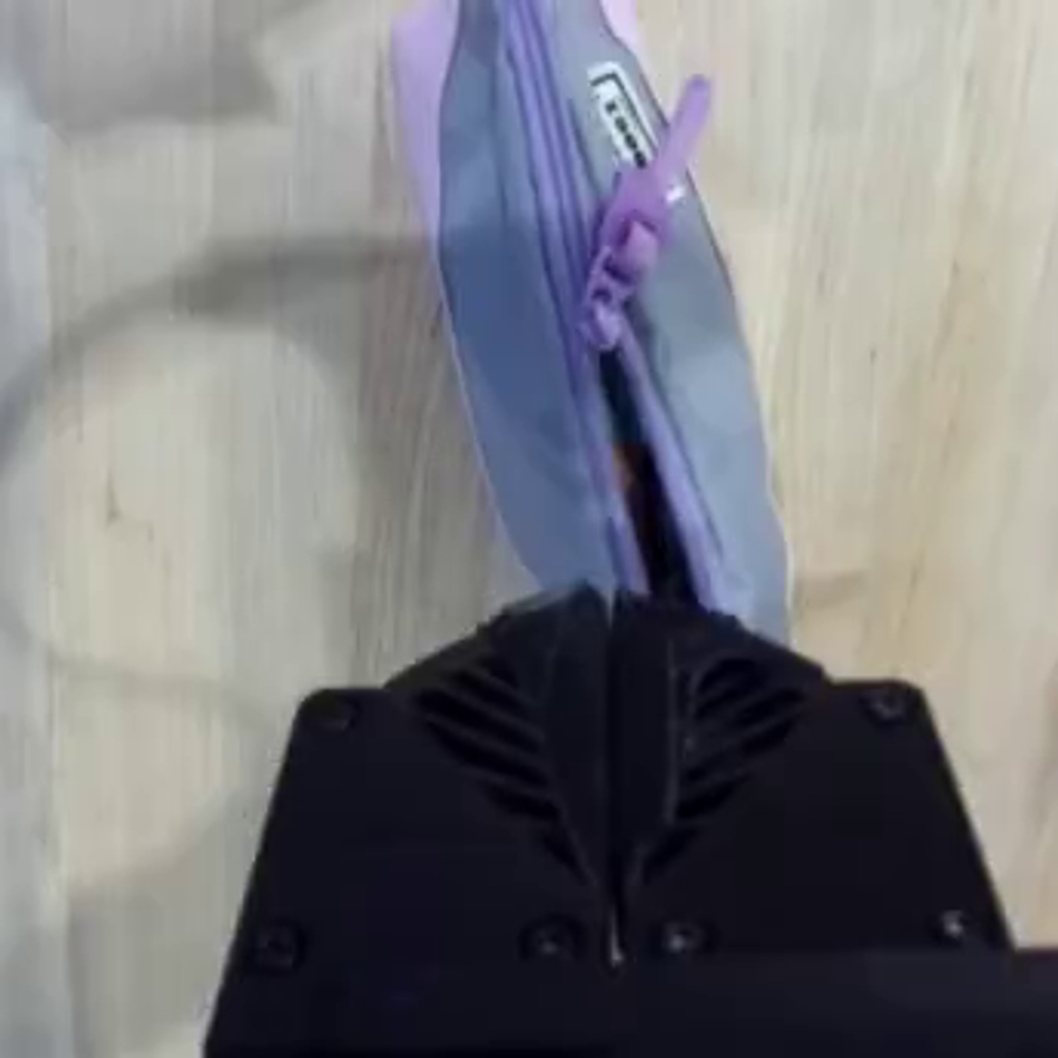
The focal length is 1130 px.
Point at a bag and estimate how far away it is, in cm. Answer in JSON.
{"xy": [592, 306], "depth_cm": 26.6}
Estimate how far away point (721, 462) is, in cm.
28.1
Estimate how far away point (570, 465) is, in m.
0.274
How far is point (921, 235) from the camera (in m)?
0.376
